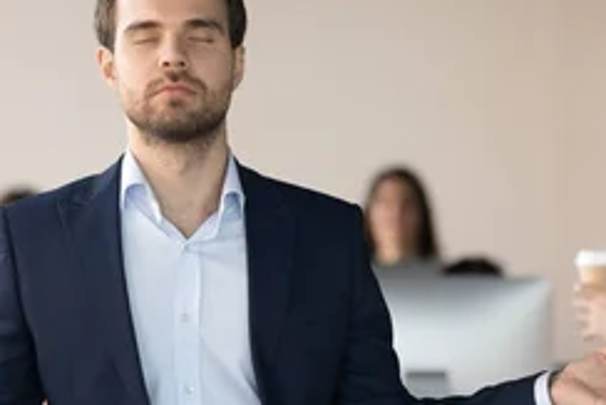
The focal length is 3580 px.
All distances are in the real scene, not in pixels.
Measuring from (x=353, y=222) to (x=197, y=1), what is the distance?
1.31 feet

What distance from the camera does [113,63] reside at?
16.0 ft

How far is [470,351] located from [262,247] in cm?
256

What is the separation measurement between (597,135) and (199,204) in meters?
11.6

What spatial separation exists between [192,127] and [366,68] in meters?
11.8

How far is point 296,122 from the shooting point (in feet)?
54.1

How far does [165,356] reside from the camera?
15.7 ft

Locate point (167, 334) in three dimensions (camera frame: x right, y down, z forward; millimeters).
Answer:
(-182, 177, 4812)

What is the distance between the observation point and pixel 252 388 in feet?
15.8

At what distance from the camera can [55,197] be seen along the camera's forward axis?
489 centimetres

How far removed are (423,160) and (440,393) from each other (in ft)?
30.1

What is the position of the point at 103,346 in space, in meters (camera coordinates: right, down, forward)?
(-0.26, 0.19, 4.72)

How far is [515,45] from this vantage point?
16437 mm

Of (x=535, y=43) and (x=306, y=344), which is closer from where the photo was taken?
(x=306, y=344)

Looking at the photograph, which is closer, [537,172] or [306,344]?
[306,344]

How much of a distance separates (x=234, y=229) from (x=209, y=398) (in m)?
0.26

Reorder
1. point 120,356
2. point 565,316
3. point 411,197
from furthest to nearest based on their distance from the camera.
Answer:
point 565,316 > point 411,197 > point 120,356

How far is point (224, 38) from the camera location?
4.79 meters

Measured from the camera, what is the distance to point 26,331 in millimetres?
4805

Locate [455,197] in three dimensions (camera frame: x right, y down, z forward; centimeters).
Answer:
(70, -2, 1645)

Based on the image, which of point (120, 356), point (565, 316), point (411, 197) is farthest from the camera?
point (565, 316)

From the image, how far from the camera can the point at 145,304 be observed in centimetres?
483

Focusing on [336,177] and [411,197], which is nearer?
[411,197]
